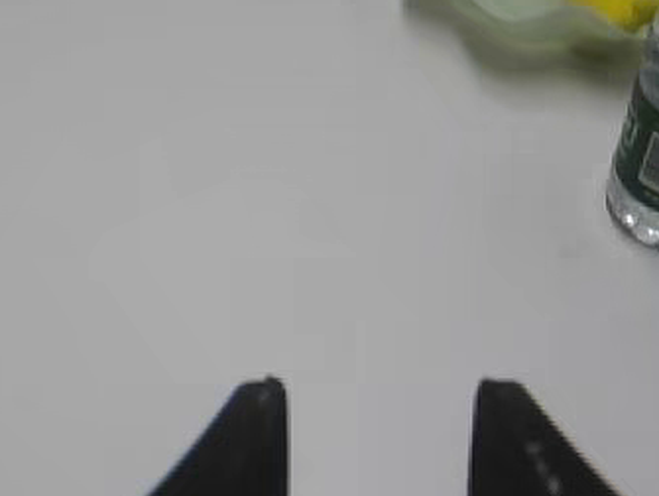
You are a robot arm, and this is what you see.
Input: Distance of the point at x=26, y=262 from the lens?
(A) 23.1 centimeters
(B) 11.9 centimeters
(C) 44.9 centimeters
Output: C
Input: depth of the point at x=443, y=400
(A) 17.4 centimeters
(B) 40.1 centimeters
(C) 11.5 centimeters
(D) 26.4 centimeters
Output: B
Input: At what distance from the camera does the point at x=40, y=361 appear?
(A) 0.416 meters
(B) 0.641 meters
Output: A
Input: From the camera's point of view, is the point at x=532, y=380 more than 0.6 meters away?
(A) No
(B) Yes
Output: A
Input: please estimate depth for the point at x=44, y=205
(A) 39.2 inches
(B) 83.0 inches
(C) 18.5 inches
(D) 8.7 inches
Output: C
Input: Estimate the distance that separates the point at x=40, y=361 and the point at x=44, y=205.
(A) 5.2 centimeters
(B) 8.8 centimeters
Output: B
